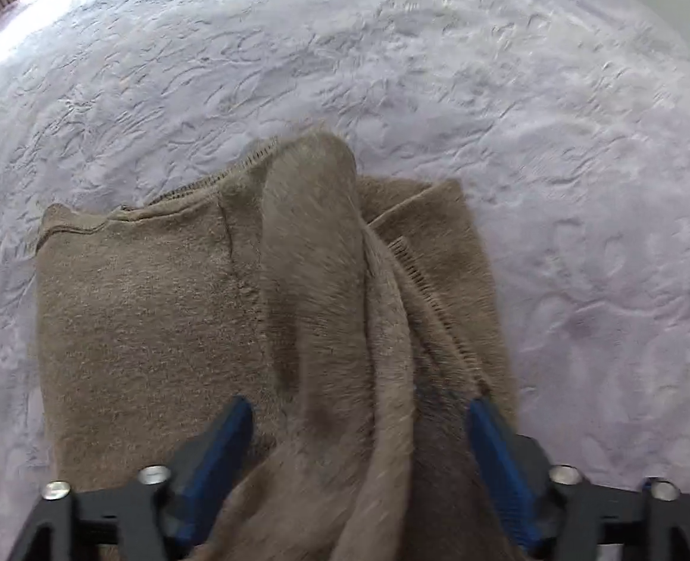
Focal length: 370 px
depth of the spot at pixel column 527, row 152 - 21 cm
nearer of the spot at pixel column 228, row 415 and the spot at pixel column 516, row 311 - the spot at pixel column 228, row 415
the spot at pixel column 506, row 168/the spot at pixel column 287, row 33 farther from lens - the spot at pixel column 287, row 33
